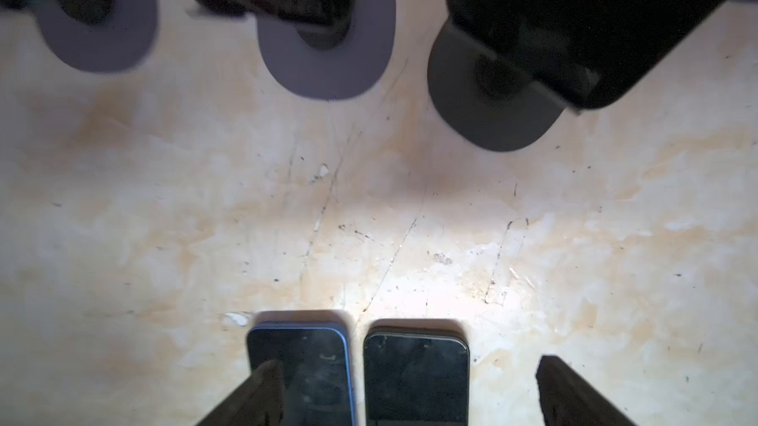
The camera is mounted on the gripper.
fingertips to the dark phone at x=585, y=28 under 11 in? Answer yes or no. Yes.
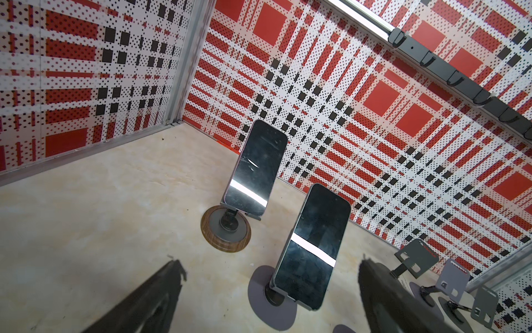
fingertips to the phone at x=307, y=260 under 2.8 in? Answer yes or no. No.
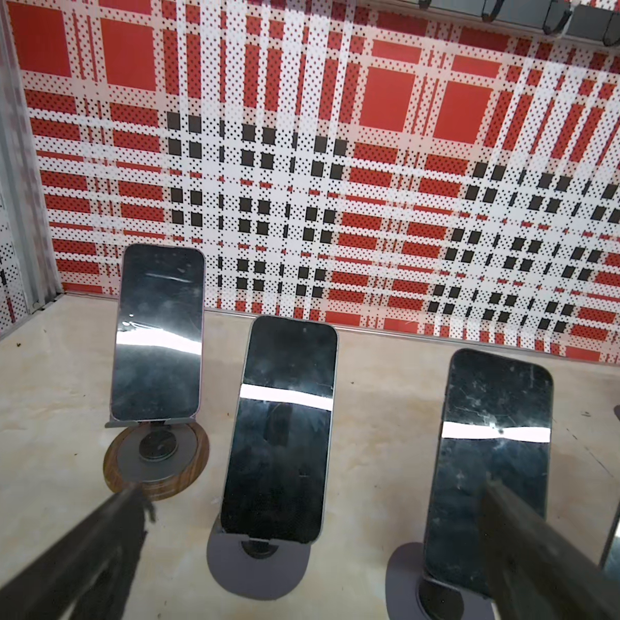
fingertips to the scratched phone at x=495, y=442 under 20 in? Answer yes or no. Yes.
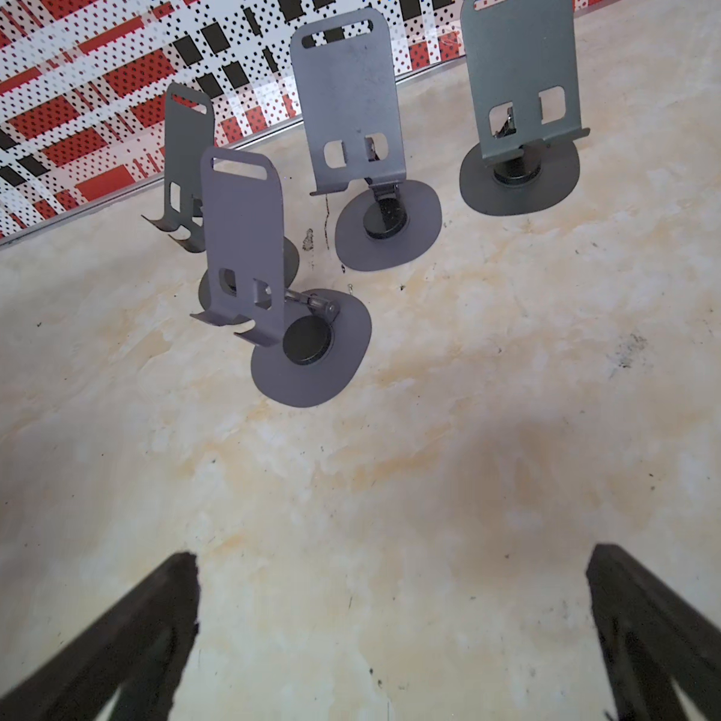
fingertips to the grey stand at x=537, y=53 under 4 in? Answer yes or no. No.
